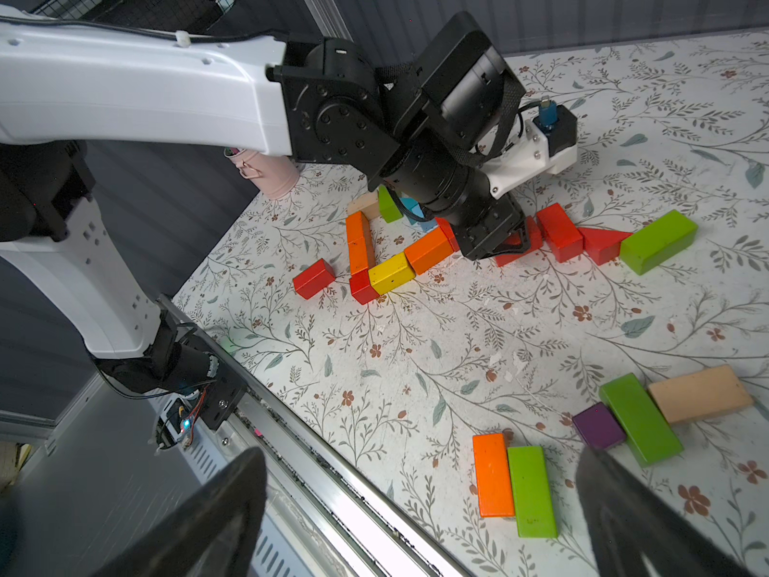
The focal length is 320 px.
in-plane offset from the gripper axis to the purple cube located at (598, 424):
right 14.2 cm, down 13.2 cm
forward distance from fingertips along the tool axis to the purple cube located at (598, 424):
13.1 cm
